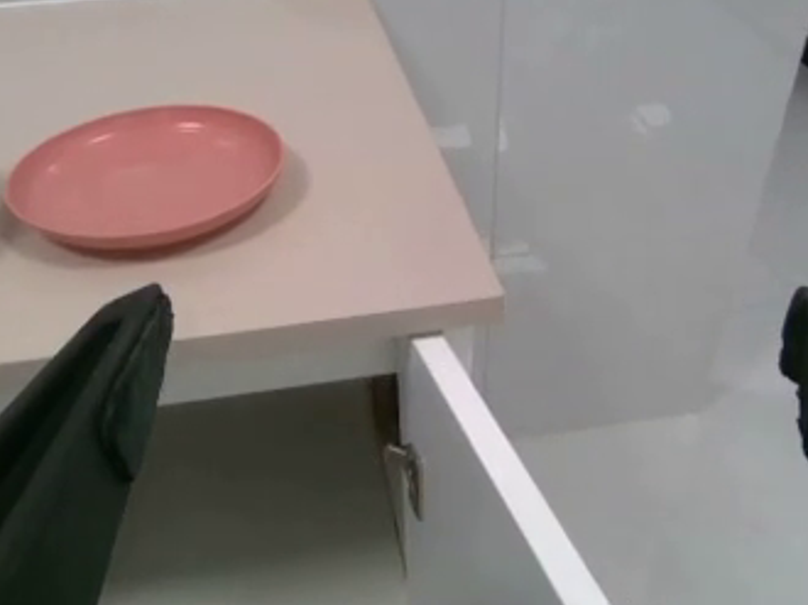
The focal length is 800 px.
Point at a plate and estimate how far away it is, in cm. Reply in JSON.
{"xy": [145, 180], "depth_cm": 52.6}
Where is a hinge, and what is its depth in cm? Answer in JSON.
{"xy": [400, 454], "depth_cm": 50.5}
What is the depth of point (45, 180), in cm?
51.3
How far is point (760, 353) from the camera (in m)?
1.452
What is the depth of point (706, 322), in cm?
135.1
